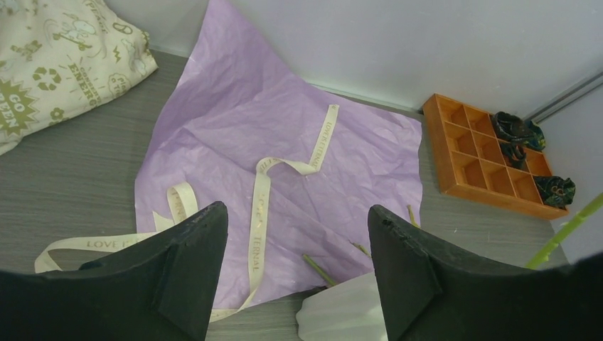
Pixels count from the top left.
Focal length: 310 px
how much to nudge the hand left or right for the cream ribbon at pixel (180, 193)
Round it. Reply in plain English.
With respect to the gripper tips, the lateral displacement of the cream ribbon at pixel (180, 193) is 0.16 m to the left.
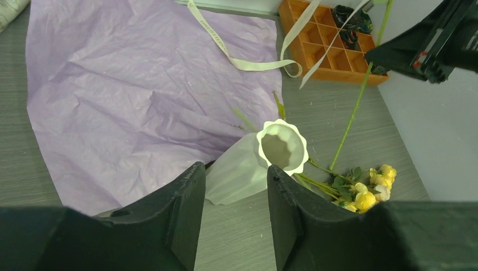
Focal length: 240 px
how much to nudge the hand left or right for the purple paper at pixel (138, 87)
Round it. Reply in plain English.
With respect to the gripper tips, the lateral displacement of the purple paper at pixel (138, 87) is 0.20 m to the left.
